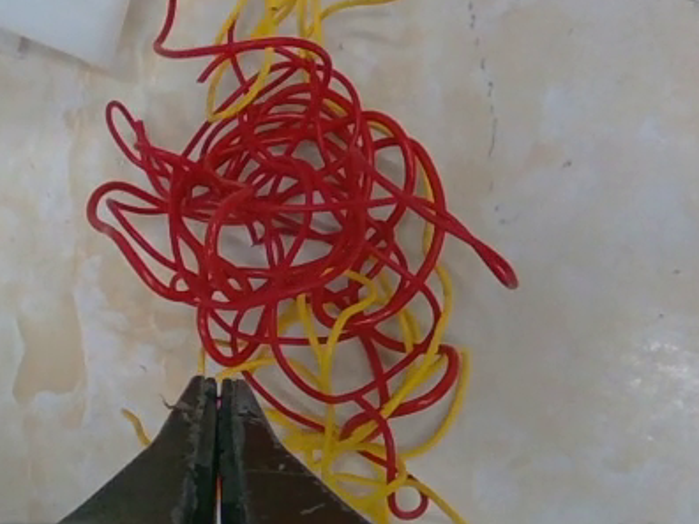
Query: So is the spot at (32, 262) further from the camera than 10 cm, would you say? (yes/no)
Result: yes
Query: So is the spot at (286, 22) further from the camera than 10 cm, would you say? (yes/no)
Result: yes
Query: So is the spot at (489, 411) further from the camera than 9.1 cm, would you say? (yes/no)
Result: yes
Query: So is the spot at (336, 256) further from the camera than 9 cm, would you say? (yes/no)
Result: yes
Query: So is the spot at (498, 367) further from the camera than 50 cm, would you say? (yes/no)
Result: no
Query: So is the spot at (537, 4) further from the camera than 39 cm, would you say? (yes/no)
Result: no
